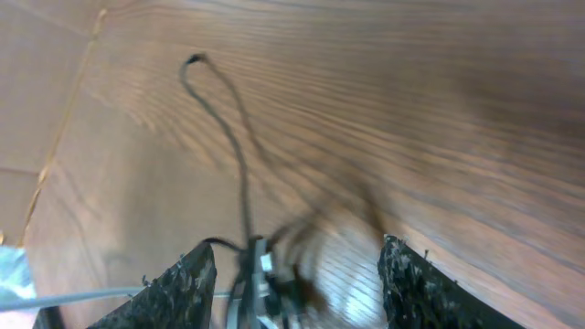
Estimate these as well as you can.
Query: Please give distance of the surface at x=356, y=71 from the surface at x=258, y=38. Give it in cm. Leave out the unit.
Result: 14.7
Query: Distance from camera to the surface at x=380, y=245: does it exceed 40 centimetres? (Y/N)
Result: N
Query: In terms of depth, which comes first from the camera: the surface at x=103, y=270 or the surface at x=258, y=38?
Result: surface at x=258, y=38
